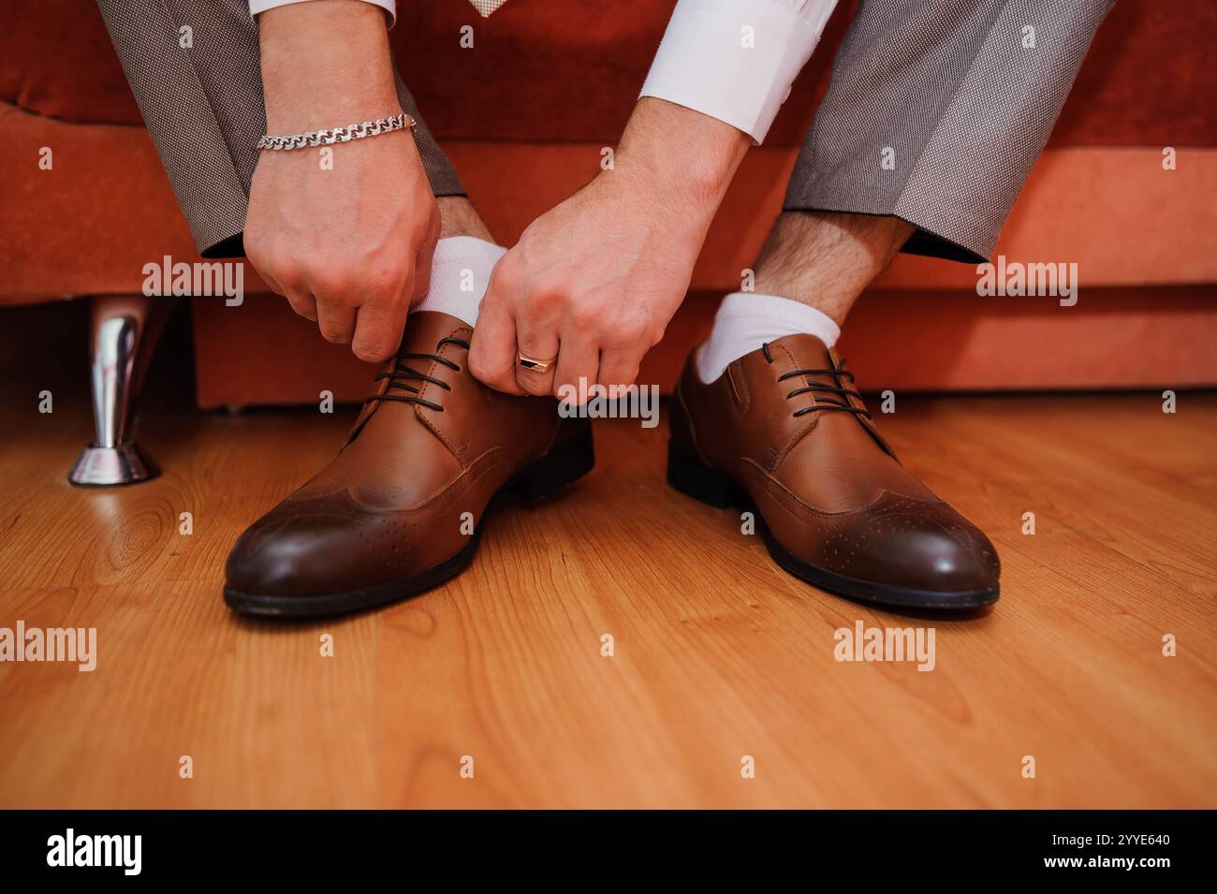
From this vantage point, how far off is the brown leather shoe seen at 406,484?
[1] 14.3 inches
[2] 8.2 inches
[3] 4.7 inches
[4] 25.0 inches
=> [4]
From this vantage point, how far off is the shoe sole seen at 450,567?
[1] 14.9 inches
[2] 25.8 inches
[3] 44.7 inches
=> [2]
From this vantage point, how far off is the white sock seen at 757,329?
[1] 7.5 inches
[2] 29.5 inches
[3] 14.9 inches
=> [2]
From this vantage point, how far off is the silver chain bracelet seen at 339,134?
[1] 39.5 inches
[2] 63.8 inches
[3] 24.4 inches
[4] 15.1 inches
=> [3]
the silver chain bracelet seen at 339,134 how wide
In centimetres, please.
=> 0.7 centimetres
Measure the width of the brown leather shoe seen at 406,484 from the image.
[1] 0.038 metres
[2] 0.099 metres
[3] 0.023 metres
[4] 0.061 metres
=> [2]
